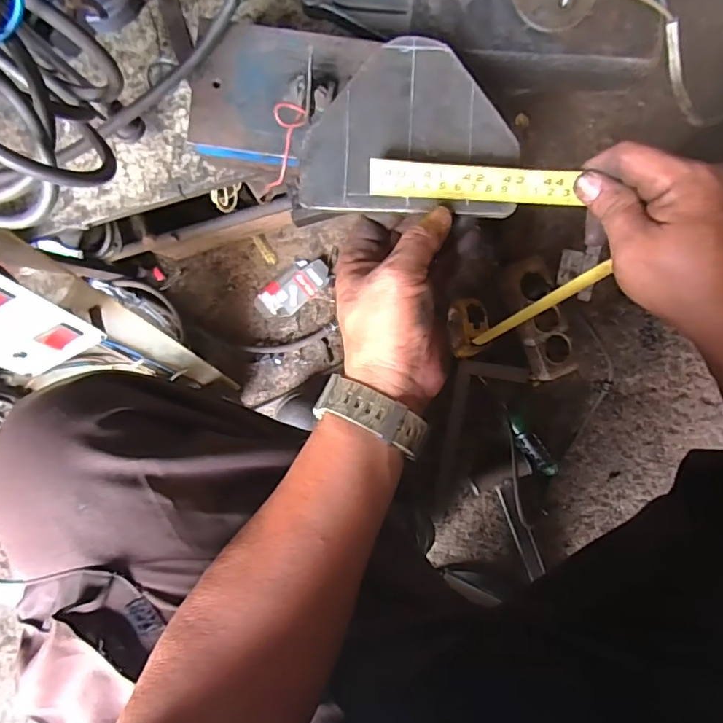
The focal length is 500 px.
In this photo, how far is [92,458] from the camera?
0.27m

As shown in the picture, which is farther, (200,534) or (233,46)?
(233,46)

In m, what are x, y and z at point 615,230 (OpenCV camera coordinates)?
(0.154, -0.079, 0.305)

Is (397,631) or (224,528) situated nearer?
(224,528)

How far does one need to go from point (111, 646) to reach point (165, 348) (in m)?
0.36

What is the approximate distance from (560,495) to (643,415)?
0.16m

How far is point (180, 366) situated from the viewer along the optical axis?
1.975 ft

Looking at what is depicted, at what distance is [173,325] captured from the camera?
697mm

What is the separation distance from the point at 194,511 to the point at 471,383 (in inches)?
18.70

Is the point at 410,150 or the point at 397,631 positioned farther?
the point at 397,631

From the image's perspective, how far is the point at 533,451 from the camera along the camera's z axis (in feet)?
2.22

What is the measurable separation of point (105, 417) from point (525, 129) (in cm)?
63.2

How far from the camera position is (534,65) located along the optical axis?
363 millimetres

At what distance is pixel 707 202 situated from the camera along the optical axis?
10.63 inches

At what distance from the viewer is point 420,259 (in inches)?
11.99

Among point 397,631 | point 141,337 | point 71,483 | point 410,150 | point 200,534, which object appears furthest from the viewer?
point 141,337

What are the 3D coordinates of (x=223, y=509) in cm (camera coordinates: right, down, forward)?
(-8.4, 9.1, 30.7)

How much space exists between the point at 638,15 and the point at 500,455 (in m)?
0.51

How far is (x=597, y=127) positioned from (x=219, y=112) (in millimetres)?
546

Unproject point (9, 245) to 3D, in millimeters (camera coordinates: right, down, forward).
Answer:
(-274, -89, 408)

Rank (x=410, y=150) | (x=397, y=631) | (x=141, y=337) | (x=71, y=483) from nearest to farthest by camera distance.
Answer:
1. (x=71, y=483)
2. (x=410, y=150)
3. (x=397, y=631)
4. (x=141, y=337)

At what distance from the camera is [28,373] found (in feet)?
1.57

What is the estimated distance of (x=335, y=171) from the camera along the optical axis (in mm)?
341
